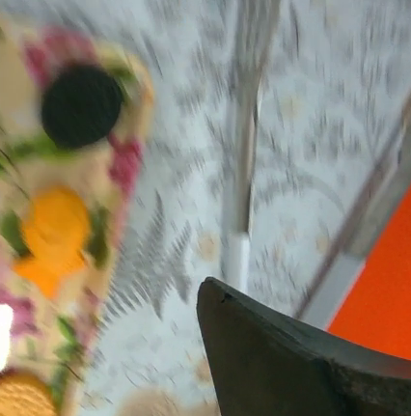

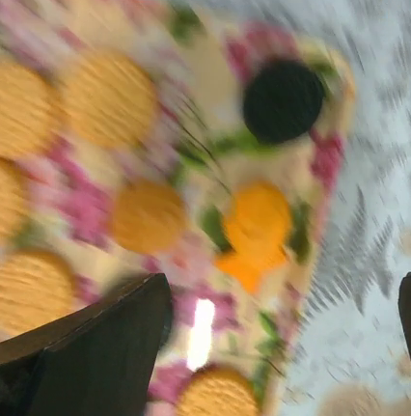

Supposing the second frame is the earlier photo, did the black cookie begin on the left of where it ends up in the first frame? no
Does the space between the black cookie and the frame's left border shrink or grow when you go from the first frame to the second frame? grow
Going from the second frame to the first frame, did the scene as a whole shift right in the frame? no
